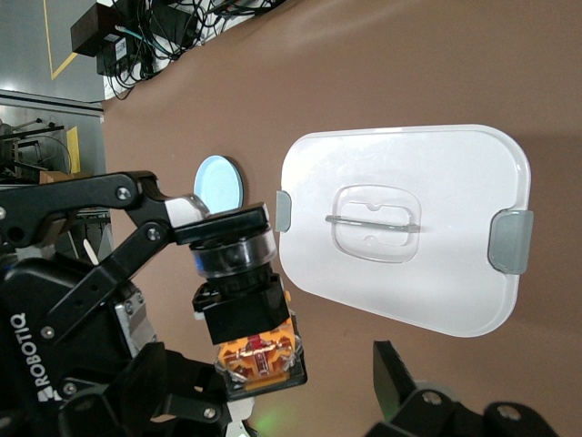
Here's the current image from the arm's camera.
camera-to-orange switch at [259, 358] distance ... 0.144 m
point [44, 360] depth (from camera) ... 0.141 m
distance from the orange switch at [259, 358] to point [316, 195] ... 0.379 m
point [99, 70] depth from viewpoint ... 1.225 m
more distant of point [316, 195] / point [241, 60] ... Point [241, 60]
depth at point [341, 31] ... 0.634 m
camera range to point [148, 40] ... 1.028 m
